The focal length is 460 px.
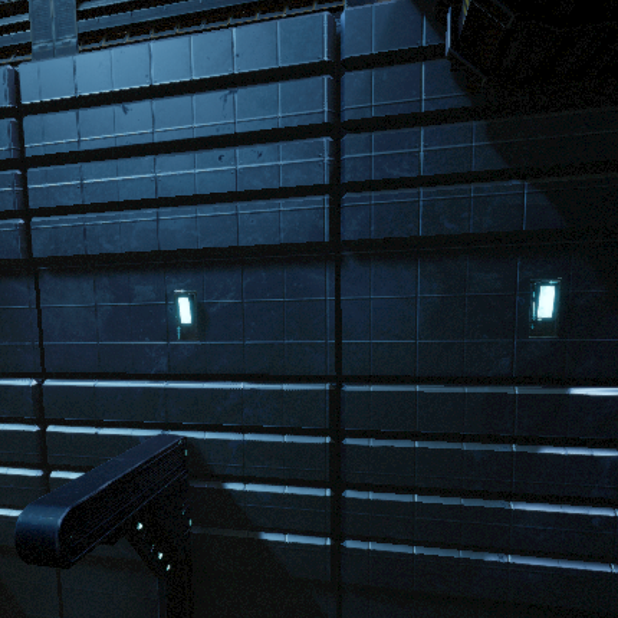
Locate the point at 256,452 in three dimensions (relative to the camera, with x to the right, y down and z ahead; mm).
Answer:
(-963, 2606, 8030)

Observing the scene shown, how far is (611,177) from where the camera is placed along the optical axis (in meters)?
7.37

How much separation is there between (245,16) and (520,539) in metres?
10.2

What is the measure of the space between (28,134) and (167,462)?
21.9ft

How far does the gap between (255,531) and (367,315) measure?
4490 mm

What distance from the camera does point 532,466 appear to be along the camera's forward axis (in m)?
7.40

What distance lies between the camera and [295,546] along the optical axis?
7897 millimetres

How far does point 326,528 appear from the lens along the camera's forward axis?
7829mm

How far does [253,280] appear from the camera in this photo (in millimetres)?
8315

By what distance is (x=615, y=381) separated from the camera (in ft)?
25.2

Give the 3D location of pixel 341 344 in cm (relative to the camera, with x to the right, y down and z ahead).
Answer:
(55, 66, 828)

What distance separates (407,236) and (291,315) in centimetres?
231

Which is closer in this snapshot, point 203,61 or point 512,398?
point 512,398

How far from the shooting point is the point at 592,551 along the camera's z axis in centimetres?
724

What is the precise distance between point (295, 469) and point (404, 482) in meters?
1.89

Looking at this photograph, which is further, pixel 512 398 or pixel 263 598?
pixel 263 598

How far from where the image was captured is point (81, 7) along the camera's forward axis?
912 cm

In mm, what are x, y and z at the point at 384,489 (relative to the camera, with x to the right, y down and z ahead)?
(1319, 3200, 7912)

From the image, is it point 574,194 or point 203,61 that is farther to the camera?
point 203,61

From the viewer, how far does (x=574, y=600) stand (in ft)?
23.8

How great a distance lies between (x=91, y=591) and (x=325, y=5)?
39.3 ft
